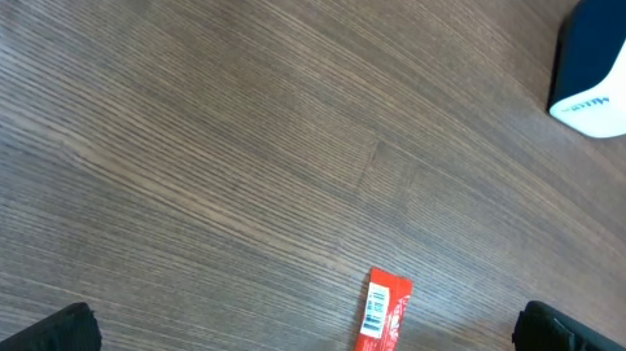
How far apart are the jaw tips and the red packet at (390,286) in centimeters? About 20.1 centimetres.
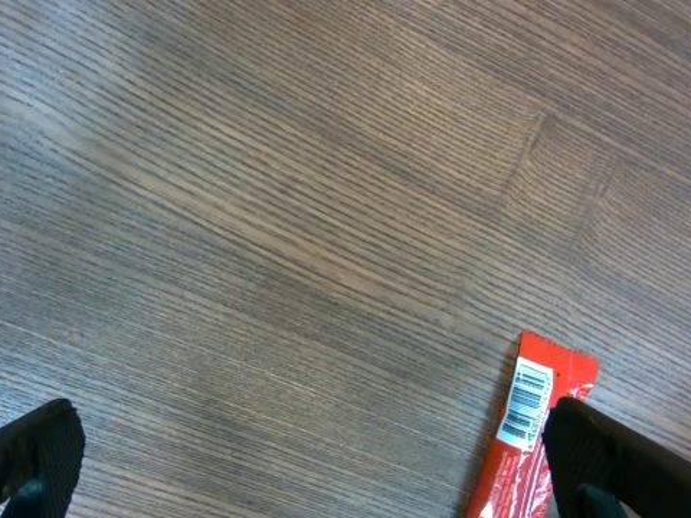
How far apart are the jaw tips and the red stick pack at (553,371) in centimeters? About 12.6 centimetres.
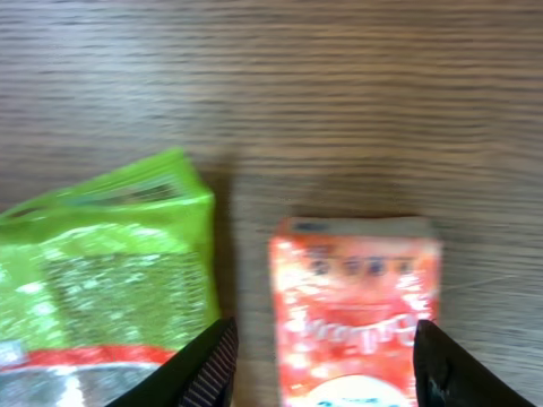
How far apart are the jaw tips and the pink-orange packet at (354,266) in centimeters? About 2.4 centimetres.
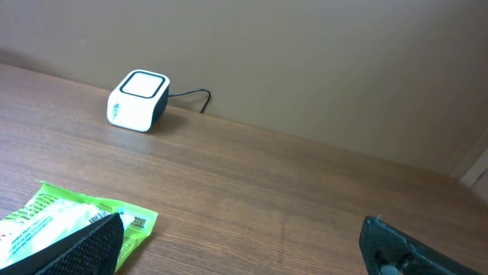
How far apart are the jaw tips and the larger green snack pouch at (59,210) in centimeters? About 24.6 centimetres.
